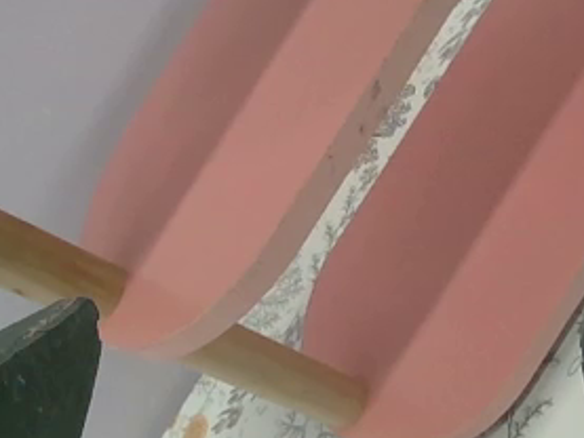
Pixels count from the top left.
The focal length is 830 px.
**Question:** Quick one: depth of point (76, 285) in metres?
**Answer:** 0.366 m

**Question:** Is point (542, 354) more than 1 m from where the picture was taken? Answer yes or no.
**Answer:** No

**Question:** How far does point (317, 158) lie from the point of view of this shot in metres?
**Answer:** 0.314 m

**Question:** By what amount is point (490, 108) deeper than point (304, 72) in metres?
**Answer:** 0.151 m

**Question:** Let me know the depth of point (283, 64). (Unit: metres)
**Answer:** 0.364 m

